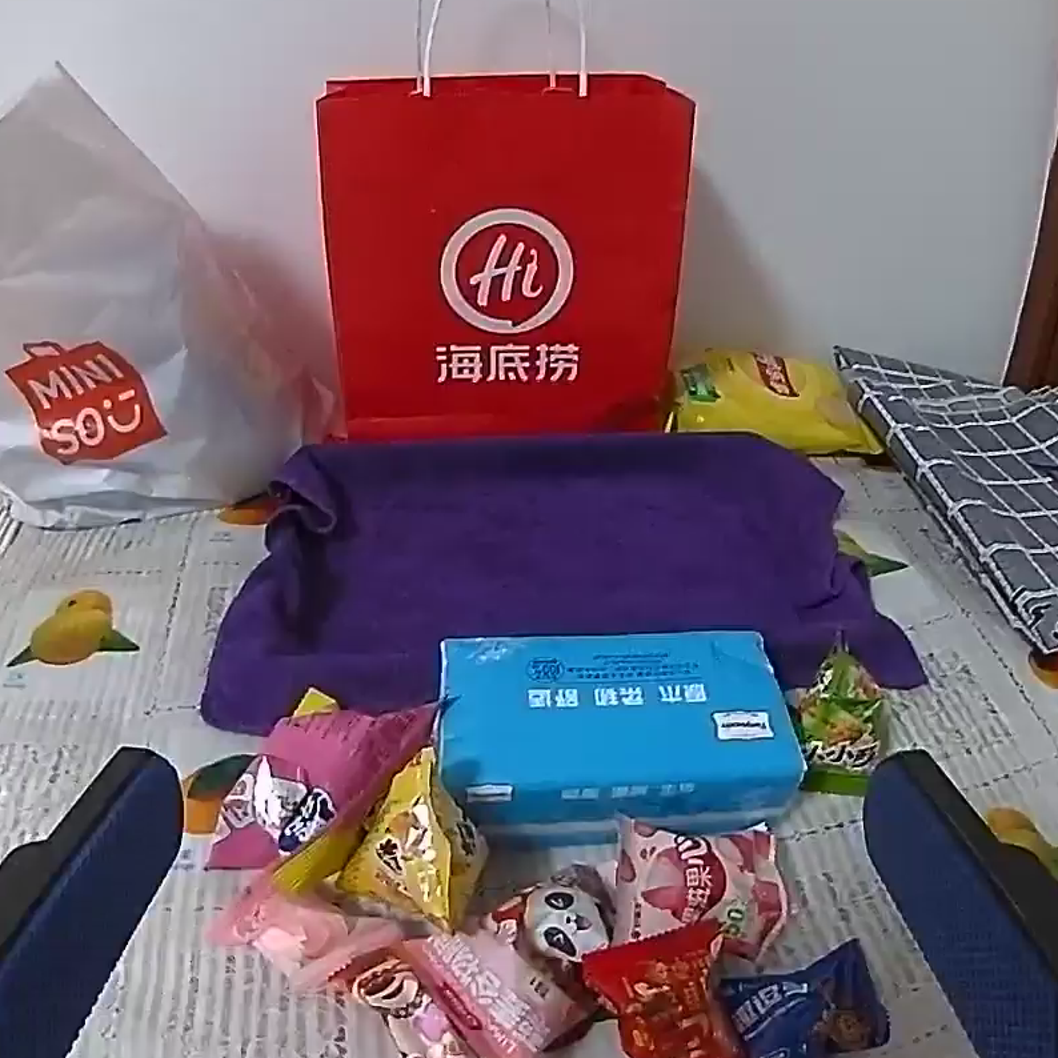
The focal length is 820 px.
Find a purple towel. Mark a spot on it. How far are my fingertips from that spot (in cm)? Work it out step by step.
Where the fingertips would meet: at (523, 734), depth ≈ 13.1 cm
Purple towel: at (395, 549), depth ≈ 51.2 cm
Forward = object depth - fingertip depth = 51.2 - 13.1 = 38.1 cm
Right of the fingertips ≈ -8.1 cm
Down from the fingertips ≈ -1.7 cm
Distance = sqrt(forward^2 + right^2 + down^2) = sqrt(38.1^2 + (-8.1)^2 + (-1.7)^2) = 39.0 cm
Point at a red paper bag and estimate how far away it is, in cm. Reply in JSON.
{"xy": [507, 224], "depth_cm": 47.8}
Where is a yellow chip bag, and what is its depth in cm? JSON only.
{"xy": [417, 856], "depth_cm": 27.8}
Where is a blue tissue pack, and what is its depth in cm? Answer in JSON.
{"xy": [557, 736], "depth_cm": 32.8}
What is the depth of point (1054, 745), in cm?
38.0
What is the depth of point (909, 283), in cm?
68.6
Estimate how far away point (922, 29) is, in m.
0.547
